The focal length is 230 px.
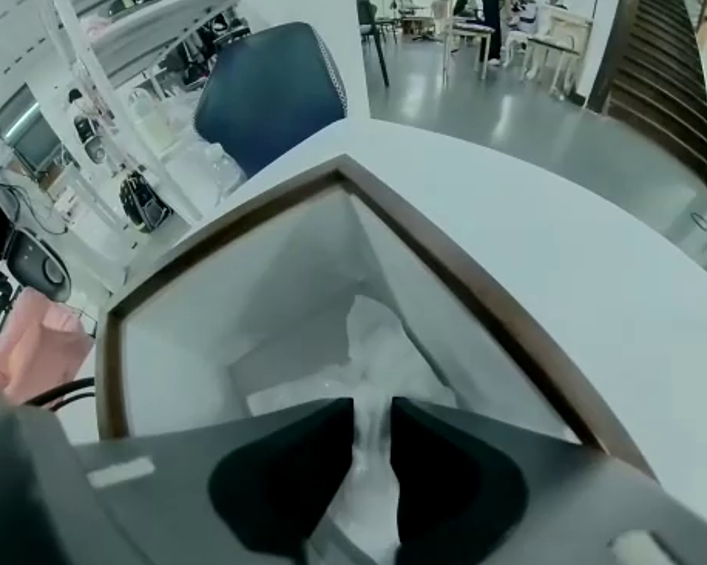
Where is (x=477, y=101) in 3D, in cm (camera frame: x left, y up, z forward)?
(-89.7, 137.2, 134.7)

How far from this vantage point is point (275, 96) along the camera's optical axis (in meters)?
0.499

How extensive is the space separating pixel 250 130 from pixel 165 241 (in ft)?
4.470

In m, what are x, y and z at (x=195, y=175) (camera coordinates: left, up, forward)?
(0.529, 0.353, 0.669)

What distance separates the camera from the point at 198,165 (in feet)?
2.177

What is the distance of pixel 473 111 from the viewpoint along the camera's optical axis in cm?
126.9

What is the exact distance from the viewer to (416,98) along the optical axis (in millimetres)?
1497

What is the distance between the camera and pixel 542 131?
1.049 m

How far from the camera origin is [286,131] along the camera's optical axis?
0.554 m

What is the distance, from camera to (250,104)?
51.1 cm

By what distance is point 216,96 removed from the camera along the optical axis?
1.627ft

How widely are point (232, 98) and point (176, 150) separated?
256 millimetres

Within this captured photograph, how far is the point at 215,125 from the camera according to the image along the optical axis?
0.548 metres

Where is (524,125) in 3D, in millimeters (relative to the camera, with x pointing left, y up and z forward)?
(-1069, 1023, 1107)
